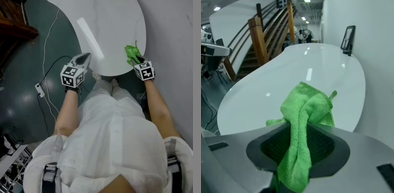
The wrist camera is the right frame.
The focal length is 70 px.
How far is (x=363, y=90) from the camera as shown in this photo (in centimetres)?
15.5

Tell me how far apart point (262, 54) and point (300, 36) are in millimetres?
3033

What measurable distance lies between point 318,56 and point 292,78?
27.0 cm

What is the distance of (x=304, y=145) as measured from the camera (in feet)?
0.34

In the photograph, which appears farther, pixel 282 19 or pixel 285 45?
pixel 285 45

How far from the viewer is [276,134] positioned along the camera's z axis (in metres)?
0.08

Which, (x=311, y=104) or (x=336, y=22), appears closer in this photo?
(x=311, y=104)

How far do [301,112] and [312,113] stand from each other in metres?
0.02

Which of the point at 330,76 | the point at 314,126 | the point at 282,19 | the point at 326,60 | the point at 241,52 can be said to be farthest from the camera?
the point at 241,52

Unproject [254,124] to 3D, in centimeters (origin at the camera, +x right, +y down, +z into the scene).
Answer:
(-8.8, 5.9, 13.7)

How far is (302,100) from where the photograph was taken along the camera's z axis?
0.12 m

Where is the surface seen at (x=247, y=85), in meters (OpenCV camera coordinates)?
(-0.188, -0.039, 0.248)

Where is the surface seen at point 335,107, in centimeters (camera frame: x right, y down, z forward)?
(7.5, 2.5, 14.0)

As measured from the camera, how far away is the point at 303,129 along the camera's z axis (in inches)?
4.17

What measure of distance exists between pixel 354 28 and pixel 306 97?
601 mm

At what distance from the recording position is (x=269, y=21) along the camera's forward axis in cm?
225.8

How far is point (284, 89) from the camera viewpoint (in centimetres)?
20.1

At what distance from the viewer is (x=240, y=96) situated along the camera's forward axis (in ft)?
0.68

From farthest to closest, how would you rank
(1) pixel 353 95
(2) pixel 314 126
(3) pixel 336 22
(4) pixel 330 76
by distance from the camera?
(3) pixel 336 22, (4) pixel 330 76, (1) pixel 353 95, (2) pixel 314 126

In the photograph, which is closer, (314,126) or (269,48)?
(314,126)

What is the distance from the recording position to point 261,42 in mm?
989

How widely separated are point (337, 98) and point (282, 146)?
143 mm

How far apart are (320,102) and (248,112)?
0.16 metres
